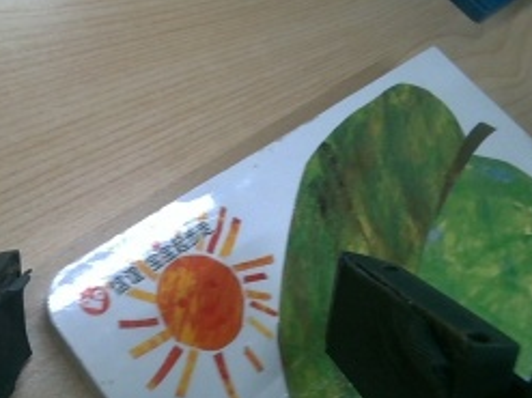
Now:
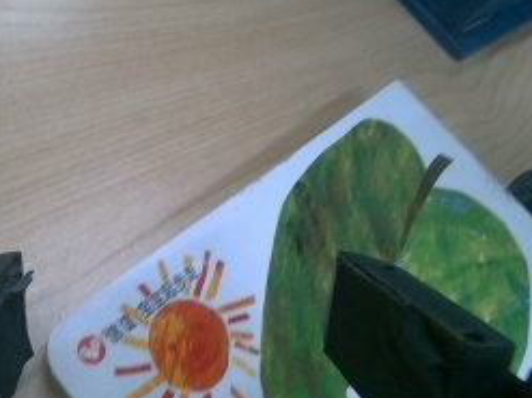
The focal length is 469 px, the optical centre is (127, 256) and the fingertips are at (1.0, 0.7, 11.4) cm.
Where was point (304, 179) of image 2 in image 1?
[330, 141]
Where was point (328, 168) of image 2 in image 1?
[356, 131]
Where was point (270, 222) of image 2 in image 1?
[292, 181]
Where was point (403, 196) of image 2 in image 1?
[439, 163]
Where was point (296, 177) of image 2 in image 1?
[321, 138]
